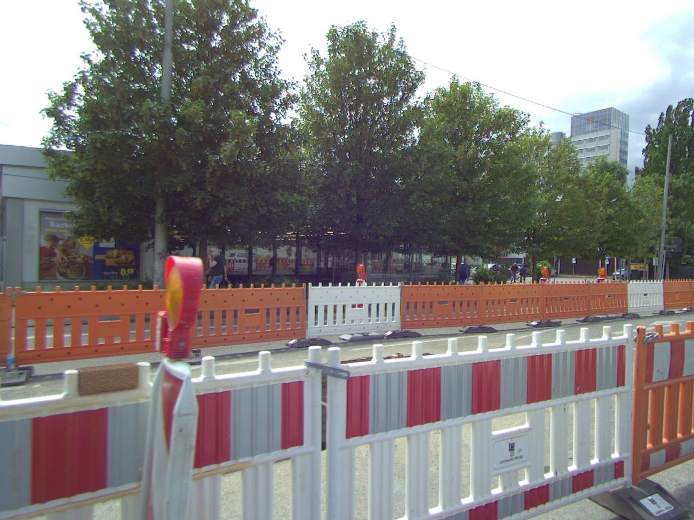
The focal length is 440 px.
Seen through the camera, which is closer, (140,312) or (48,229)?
(140,312)

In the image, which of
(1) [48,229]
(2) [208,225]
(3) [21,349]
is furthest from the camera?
(1) [48,229]

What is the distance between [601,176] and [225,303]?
1124 inches

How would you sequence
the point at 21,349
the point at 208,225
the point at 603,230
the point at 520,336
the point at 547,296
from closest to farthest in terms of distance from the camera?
the point at 21,349, the point at 520,336, the point at 547,296, the point at 208,225, the point at 603,230

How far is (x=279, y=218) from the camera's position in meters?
14.3

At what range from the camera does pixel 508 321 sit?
1073 centimetres

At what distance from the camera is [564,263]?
56.1m

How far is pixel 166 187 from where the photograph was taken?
1194 centimetres

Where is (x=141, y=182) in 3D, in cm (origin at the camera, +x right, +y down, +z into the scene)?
(-573, -209, 1234)

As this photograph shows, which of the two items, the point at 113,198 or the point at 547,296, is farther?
the point at 113,198

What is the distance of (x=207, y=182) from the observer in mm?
12107

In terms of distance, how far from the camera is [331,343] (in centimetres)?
843

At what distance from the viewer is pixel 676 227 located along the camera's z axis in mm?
42327

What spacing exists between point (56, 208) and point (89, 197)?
3.79 metres

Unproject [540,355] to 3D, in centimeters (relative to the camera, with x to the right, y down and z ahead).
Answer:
(331, 156, 746)

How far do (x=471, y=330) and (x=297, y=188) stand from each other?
287 inches

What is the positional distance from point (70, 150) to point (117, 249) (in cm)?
333

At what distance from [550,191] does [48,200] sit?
22.5m

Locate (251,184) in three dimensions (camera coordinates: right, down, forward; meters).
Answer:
(-3.03, -2.33, 14.03)

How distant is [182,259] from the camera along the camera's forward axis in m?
32.9

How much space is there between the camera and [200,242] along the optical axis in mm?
15280

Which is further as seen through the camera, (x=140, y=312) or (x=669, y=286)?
(x=669, y=286)

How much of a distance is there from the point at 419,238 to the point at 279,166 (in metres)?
7.11
